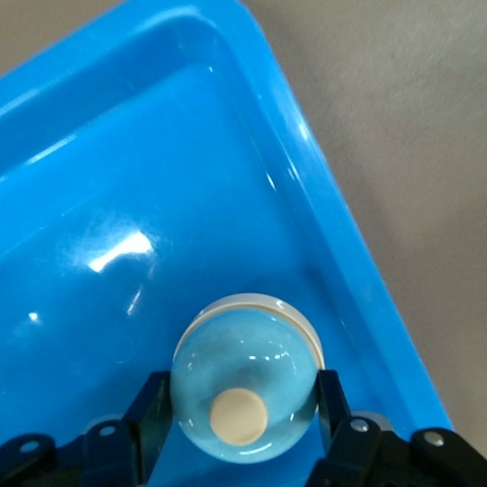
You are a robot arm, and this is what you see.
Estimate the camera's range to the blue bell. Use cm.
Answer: 13.0
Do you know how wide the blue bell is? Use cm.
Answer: 5.2
